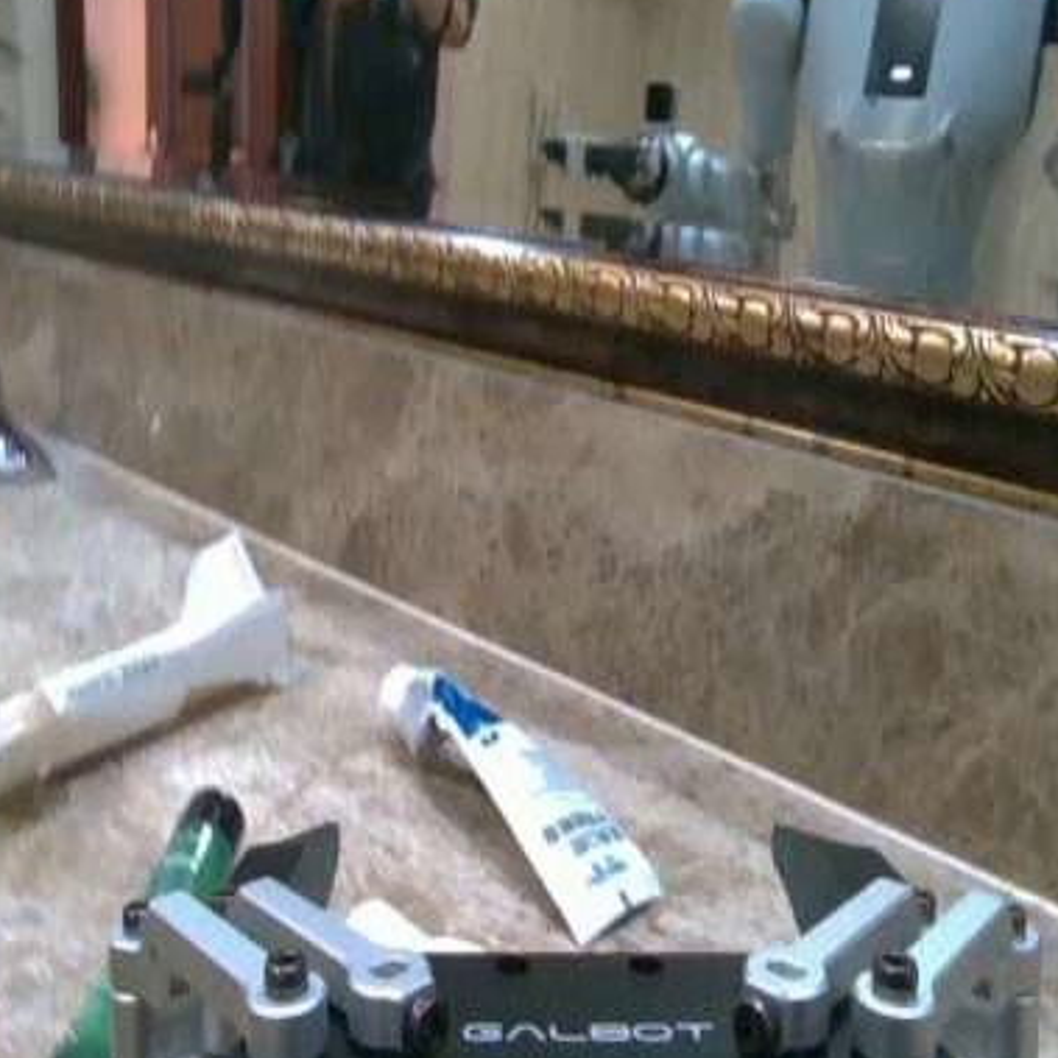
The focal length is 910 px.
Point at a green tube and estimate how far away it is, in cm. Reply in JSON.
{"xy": [196, 861], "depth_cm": 31.9}
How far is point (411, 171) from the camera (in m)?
1.815
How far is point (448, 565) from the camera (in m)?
0.555
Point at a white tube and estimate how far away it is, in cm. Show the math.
Position in the image: (598, 875)
Edges: (407, 664), (627, 917)
Apparent size = √((627 - 407)² + (917 - 664)²) = 335 px
Real size ≈ 13.8 cm
Distance = focal length · real size / apparent size = 910 · 13.8 / 335 = 37.5 cm
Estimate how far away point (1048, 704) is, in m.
0.372
